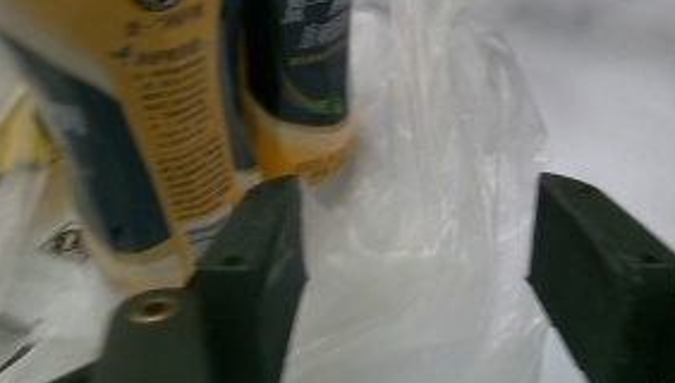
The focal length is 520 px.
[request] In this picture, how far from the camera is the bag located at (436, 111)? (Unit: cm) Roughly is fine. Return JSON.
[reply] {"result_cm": 25}
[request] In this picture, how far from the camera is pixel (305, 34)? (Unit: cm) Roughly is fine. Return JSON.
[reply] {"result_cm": 16}
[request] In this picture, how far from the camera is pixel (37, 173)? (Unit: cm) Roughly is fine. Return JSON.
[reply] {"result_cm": 21}
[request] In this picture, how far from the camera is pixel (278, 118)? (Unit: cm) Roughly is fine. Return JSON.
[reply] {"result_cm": 18}
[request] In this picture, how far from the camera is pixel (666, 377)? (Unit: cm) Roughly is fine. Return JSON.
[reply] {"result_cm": 7}
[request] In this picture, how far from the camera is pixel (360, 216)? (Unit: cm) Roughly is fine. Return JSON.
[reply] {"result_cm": 21}
